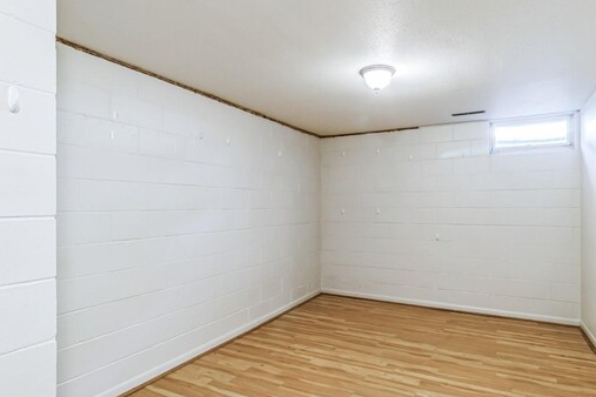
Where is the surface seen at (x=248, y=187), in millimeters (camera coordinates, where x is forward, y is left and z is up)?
(4189, 546, 119)

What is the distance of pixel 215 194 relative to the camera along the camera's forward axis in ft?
12.2

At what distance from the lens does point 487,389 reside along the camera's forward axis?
2616 millimetres

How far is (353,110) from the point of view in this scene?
14.0 ft

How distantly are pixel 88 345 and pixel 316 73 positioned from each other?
2662mm

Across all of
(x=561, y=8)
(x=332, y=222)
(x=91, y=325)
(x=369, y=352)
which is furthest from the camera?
(x=332, y=222)

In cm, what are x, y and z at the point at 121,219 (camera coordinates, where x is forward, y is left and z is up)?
(286, 132, -16)

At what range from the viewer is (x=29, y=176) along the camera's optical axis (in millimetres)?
1176

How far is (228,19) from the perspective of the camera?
2.24 metres

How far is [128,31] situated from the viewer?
2.44m

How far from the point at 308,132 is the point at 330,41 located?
298 cm

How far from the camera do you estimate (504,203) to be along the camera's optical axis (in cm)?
442

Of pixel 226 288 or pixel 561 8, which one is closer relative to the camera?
pixel 561 8

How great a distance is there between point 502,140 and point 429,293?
2238mm

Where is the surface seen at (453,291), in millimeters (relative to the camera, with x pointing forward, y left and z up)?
(4718, -2109, -1269)

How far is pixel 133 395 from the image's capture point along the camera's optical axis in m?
2.76

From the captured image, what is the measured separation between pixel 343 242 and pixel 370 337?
1952mm

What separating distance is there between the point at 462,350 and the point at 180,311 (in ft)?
8.84

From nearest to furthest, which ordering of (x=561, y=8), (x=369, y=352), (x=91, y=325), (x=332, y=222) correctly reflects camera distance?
(x=561, y=8) → (x=91, y=325) → (x=369, y=352) → (x=332, y=222)

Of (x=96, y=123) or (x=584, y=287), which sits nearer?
(x=96, y=123)

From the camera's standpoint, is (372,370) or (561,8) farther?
(372,370)

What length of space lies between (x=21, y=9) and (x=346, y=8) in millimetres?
1482

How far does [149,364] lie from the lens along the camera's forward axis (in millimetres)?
3016
